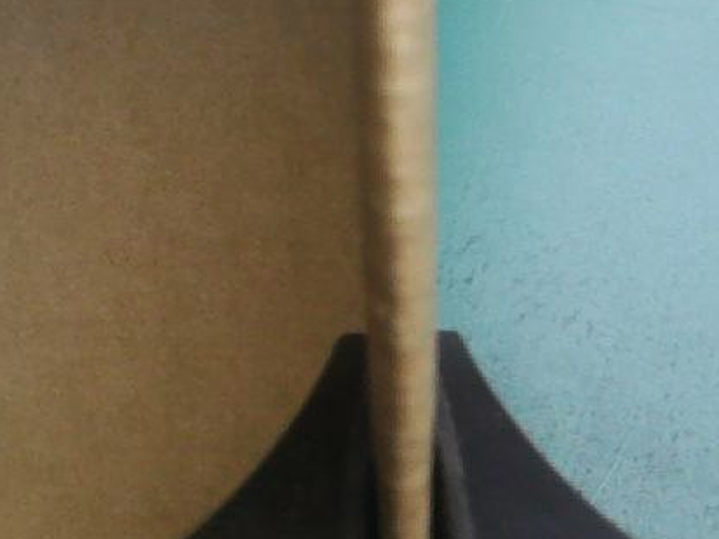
I'd like the distance from the camera to the surface at column 610, row 491. I need it in cm. A rough figure will do. Say it as you would aloud.
thirty-eight centimetres
Which lies at the greater depth: the surface at column 686, row 32 or the surface at column 439, row 487?
the surface at column 686, row 32
Which is nearer in depth, the surface at column 364, row 506 or the surface at column 688, row 56?
the surface at column 364, row 506
Please estimate how far the surface at column 712, row 188 lies from the surface at column 364, row 506. I need it in cm. A rough figure will do. Say it as you would aloud.
thirty-eight centimetres
Depth reading at the surface at column 712, row 188 in cm? A rough figure will do. Say it as you would aloud.
forty-one centimetres
What's the distance to the surface at column 686, row 310 from the camera position in cm? A rough figure will do. Say it as you would aloud.
forty centimetres
